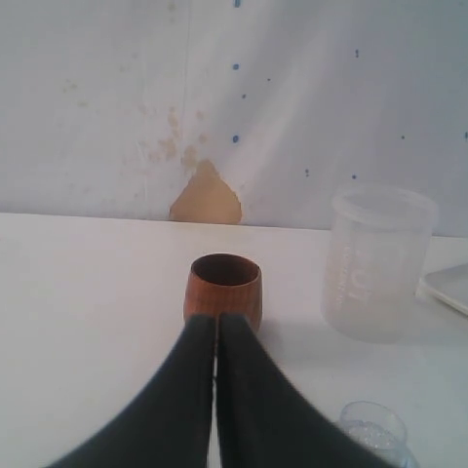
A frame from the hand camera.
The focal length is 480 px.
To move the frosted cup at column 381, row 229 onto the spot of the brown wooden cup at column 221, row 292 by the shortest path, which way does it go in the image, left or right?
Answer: Left
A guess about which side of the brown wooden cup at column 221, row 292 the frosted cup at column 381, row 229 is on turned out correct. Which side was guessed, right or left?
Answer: Right
